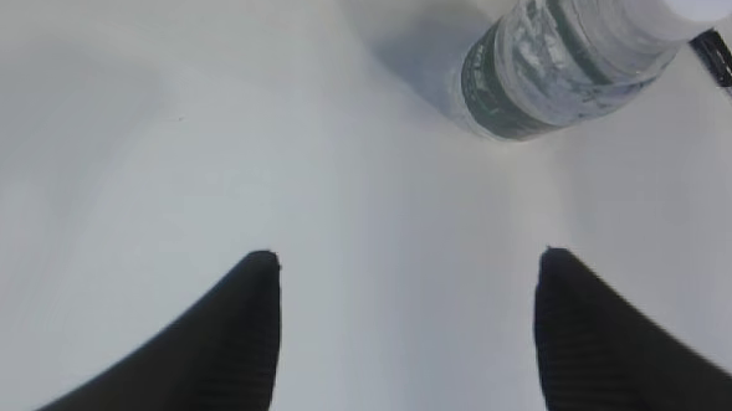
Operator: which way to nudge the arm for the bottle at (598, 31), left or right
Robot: Right.
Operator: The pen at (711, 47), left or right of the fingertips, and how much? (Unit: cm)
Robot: Close to 17.8 centimeters to the right.
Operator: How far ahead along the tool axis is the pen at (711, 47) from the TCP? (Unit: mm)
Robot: Approx. 252 millimeters.
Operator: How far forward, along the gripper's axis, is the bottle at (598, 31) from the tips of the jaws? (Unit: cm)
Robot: About 9.4 centimeters along the axis.
